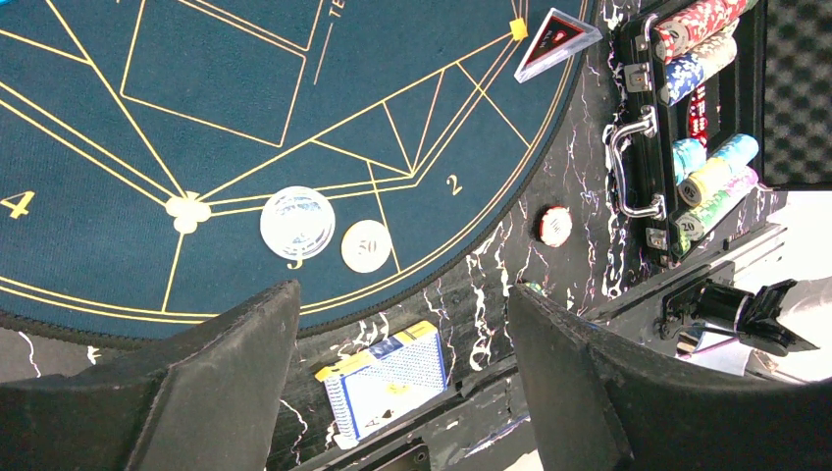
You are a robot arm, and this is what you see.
Prompt: Should the end effector go left or right so it's aligned with the white disc at (365, 244)?
Response: Left.

Prompt: What is the projected distance from the fingertips to the white disc at (365, 244) along the approach direction?
Response: 12.0 cm.

